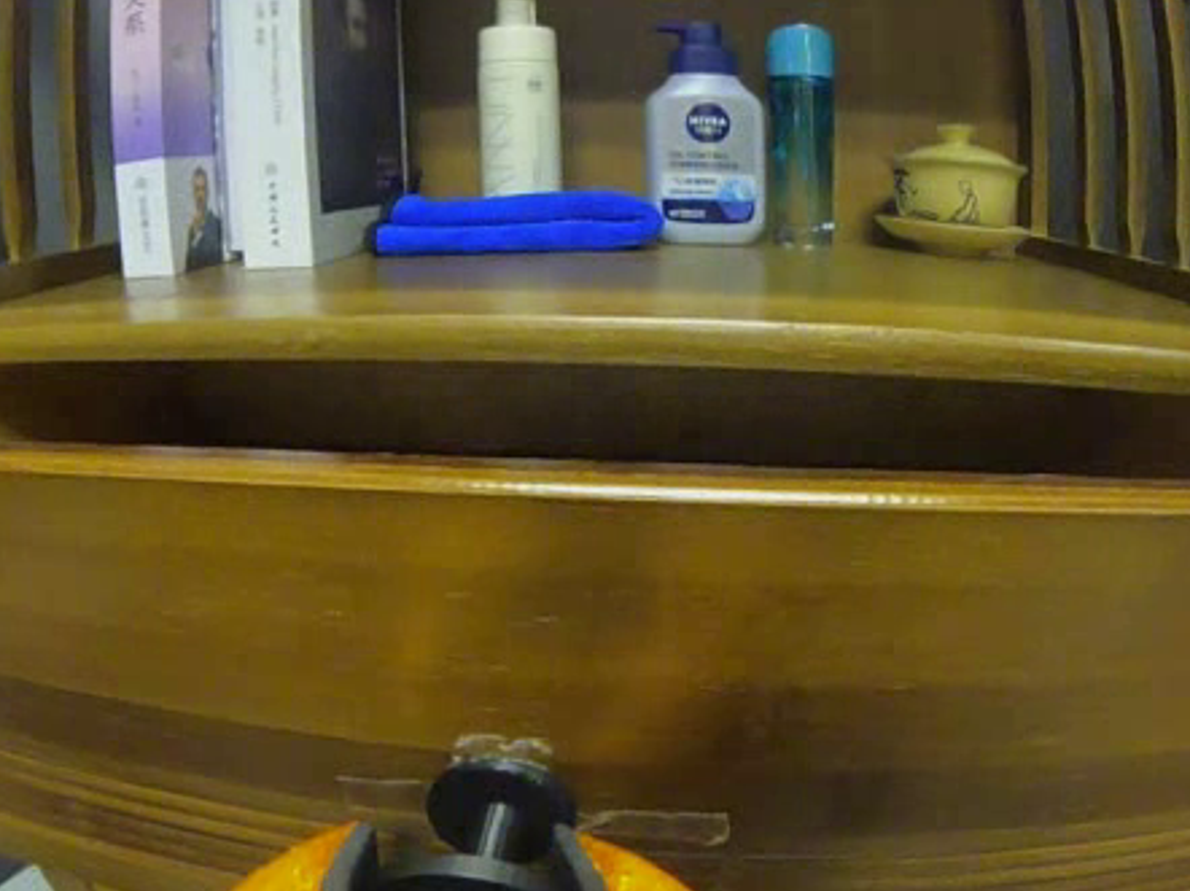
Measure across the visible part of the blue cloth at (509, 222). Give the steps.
True span ≈ 13.4 cm
Opposite edges: (374, 226), (662, 219)
Apparent span = √((662 − 374)² + (226 − 219)²) = 288 px
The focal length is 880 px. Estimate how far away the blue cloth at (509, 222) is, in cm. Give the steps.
Distance from the camera = focal length × true span ÷ apparent span = 880 × 13.4 ÷ 288 = 40.9 cm
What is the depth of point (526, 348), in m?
0.23
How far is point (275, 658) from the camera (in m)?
0.15
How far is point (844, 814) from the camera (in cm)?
13.9
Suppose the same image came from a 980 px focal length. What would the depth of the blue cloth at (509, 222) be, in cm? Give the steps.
Distance from the camera = focal length × true span ÷ apparent span = 980 × 13.4 ÷ 288 = 45.6 cm
